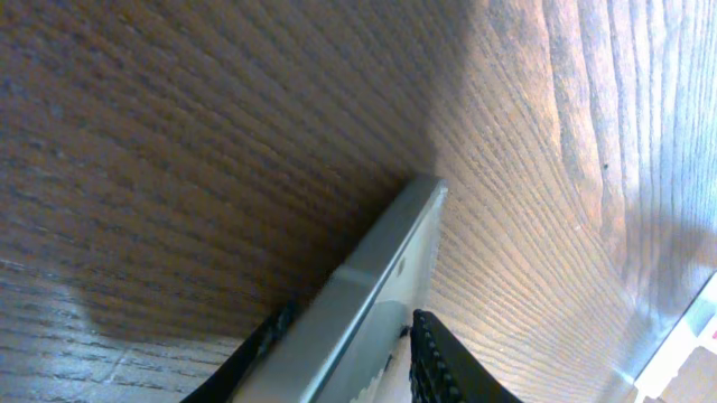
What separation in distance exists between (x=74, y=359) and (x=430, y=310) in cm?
10.5

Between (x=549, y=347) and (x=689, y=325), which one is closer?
(x=549, y=347)

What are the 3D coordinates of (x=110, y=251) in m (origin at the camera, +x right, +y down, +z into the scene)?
(-0.046, 0.009, 0.067)

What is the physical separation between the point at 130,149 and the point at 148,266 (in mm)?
24

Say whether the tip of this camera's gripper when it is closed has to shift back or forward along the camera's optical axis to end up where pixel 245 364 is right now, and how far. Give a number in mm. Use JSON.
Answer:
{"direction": "back", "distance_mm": 28}

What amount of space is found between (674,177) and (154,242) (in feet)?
0.98

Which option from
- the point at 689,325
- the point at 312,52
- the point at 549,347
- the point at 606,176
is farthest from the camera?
the point at 689,325

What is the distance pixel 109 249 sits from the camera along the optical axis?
0.07 meters

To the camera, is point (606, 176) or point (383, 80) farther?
point (606, 176)

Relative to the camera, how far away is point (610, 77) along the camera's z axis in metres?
0.14

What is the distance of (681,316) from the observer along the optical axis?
52.1 cm

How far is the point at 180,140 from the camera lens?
0.07 meters

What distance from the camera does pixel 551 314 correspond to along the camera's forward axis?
0.21 meters

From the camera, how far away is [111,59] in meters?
0.06

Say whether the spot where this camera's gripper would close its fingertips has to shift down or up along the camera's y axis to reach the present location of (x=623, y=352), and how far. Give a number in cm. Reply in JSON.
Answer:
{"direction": "down", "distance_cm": 12.9}

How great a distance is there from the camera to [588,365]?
0.33 meters

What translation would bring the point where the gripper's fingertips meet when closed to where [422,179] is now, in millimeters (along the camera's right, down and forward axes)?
(18, -40, 6)

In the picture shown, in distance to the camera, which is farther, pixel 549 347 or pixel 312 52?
pixel 549 347

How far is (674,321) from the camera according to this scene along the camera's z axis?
51.2cm

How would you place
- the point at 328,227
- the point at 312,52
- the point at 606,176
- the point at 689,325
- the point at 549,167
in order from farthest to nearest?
the point at 689,325, the point at 606,176, the point at 549,167, the point at 328,227, the point at 312,52

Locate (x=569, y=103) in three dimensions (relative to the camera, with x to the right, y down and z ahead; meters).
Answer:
(0.076, -0.036, 0.132)

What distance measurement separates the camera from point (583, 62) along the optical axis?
126 millimetres

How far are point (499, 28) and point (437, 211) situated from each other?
0.171 feet

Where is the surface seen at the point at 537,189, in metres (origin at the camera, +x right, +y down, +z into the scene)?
(0.070, -0.005, 0.144)

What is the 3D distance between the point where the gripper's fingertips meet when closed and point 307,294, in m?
0.02

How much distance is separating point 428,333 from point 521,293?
4.59 inches

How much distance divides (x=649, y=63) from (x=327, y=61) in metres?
0.15
